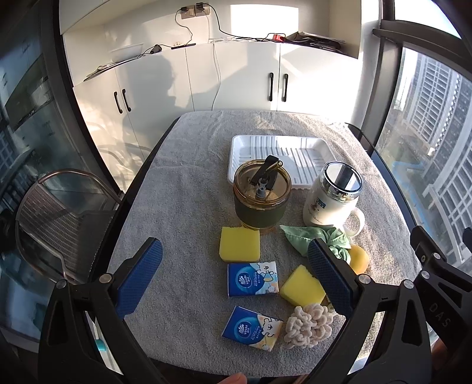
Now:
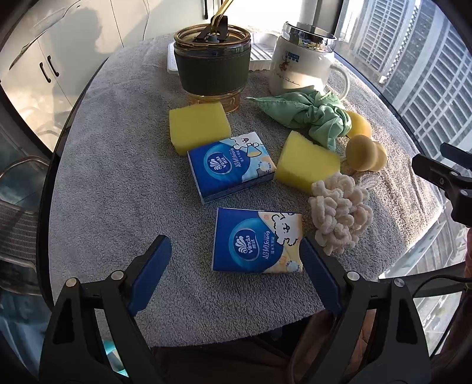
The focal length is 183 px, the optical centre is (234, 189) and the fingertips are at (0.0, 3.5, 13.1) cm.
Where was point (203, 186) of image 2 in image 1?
[231, 291]
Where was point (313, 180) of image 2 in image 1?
[299, 303]
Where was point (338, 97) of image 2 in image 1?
[350, 236]
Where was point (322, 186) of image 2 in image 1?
[299, 311]
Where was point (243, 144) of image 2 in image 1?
[263, 271]
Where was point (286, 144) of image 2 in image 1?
[292, 274]
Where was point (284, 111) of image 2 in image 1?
[302, 245]
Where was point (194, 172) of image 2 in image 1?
[228, 280]
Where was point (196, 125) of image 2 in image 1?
[238, 247]
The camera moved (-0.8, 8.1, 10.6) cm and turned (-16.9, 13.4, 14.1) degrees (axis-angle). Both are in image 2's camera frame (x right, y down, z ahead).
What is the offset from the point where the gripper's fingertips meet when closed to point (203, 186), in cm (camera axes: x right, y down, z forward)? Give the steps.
Same point in image 1: (231, 291)
Lens distortion: too large to triangulate
Depth ≈ 15.8 cm
Right of the camera = (x - centre x) · depth / focal length = (203 - 234) · 15.8 / 183 = -2.7 cm
Down from the camera = (y - centre y) · depth / focal length = (186 - 189) · 15.8 / 183 = -0.3 cm
Offset = (right, down, depth) - fingertips = (-2.7, -0.3, 15.8) - (0.0, 3.5, 13.1) = (-2.7, -3.8, 2.7) cm
Is that point where the fingertips would close? no
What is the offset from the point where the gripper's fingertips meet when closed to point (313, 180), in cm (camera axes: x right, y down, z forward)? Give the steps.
Same point in image 1: (299, 303)
Lens distortion: too large to triangulate
Depth ≈ 16.3 cm
Right of the camera ≈ 7.5 cm
Down from the camera ≈ -0.8 cm
Offset = (right, down, depth) - fingertips = (7.5, -0.8, 16.3) - (0.0, 3.5, 13.1) = (7.5, -4.3, 3.2) cm
Is that point where the fingertips would close? no
